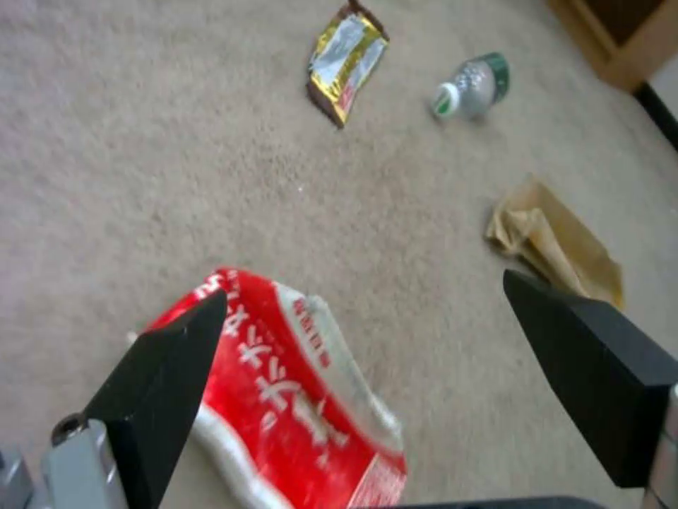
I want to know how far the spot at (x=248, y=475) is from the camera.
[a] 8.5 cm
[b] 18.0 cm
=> [b] 18.0 cm
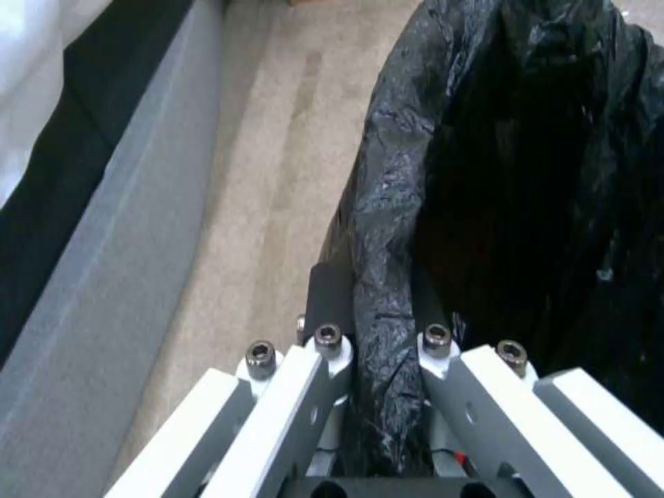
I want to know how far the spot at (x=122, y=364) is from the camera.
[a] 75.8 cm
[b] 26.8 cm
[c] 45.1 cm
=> [c] 45.1 cm
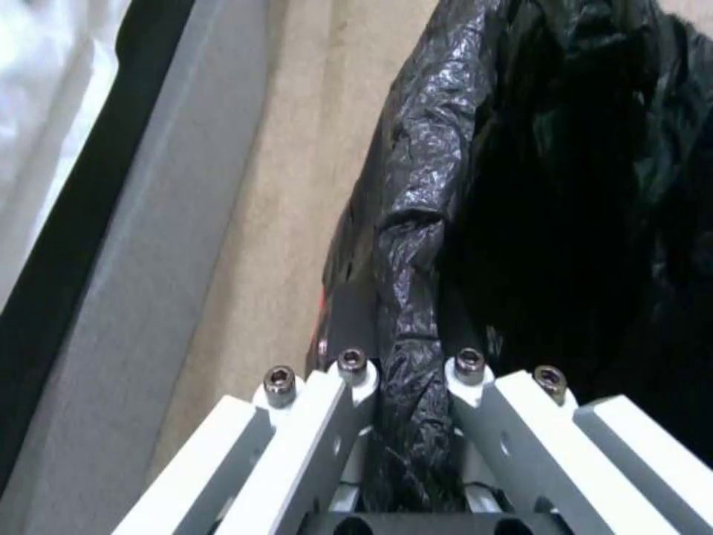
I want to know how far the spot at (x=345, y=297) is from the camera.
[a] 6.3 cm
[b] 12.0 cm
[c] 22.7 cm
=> [b] 12.0 cm
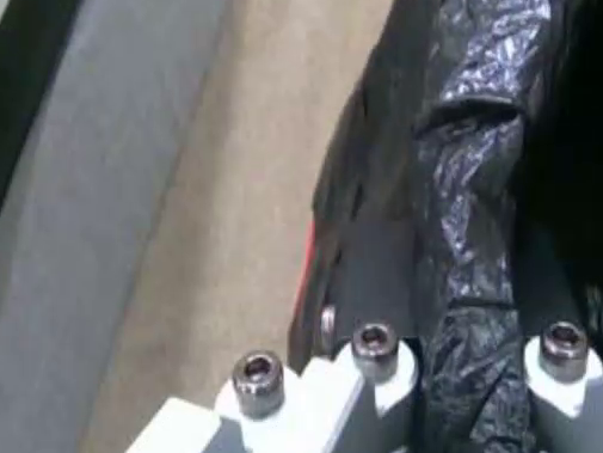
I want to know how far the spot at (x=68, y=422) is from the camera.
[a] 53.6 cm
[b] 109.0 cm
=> [a] 53.6 cm
